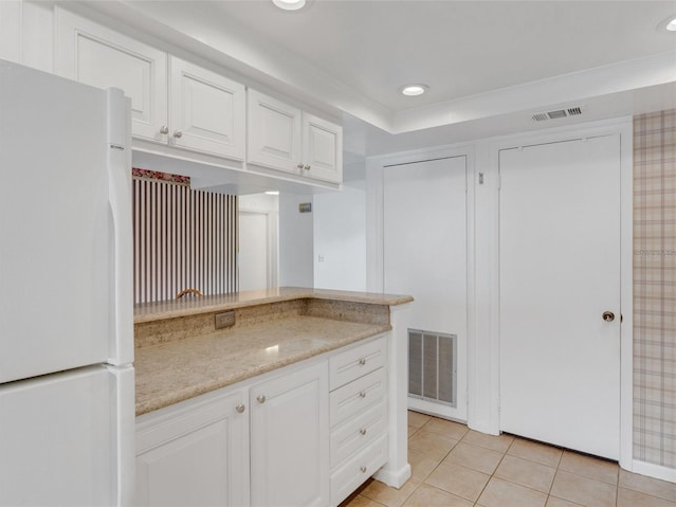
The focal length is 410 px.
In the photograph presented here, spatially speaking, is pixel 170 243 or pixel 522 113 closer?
pixel 522 113

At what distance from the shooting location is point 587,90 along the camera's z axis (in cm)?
225

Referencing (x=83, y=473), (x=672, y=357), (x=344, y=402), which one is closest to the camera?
(x=83, y=473)

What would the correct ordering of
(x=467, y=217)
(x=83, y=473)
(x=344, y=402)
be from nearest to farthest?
(x=83, y=473)
(x=344, y=402)
(x=467, y=217)

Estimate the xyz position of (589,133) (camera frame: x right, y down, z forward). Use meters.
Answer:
(1.65, -0.78, 2.68)

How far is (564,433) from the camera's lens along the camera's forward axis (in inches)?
110

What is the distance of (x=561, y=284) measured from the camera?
2787 mm

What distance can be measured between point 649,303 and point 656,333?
186 mm

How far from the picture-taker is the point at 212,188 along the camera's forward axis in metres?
2.64

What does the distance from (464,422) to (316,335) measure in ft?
5.88

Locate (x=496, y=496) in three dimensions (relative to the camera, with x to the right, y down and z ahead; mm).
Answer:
(878, 1346, 2263)

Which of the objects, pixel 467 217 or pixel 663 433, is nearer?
pixel 663 433

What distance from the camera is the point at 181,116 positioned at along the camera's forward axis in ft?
5.51

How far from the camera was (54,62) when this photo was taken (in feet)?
4.36

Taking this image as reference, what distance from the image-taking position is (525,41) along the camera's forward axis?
1.94 metres

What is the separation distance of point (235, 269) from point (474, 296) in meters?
3.06

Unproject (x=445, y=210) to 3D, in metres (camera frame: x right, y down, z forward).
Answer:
(0.86, -0.35, 3.26)

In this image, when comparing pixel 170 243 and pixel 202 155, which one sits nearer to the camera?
pixel 202 155

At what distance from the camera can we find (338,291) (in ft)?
9.27

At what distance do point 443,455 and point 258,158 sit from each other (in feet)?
7.32

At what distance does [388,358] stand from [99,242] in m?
1.80

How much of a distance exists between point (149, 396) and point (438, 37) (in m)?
1.90

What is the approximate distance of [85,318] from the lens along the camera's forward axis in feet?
2.76
